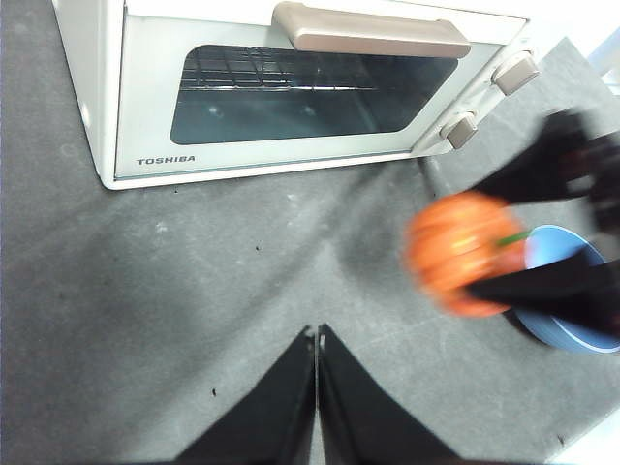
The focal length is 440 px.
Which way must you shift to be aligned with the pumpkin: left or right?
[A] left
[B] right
[B]
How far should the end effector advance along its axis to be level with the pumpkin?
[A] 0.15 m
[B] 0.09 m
[A]
